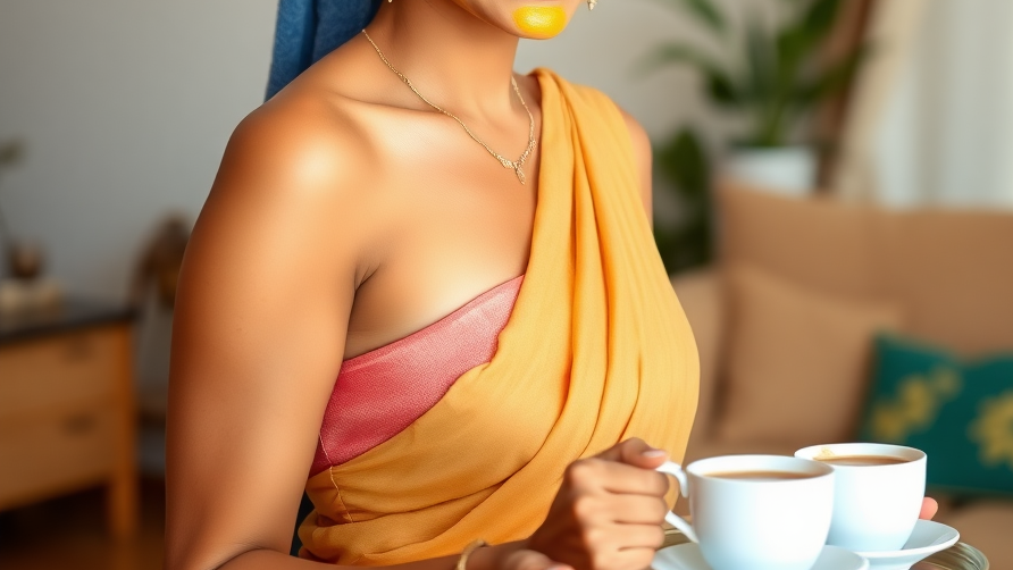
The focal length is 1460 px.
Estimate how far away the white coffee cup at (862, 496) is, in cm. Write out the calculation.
Endpoints: (794, 455), (926, 455)
Physical size ≈ 8.6 cm
Size in pixels = 926 - 794 = 132 px
Depth = focal length · physical size / size in pixels = 1460 · 8.6 / 132 = 95.1 cm
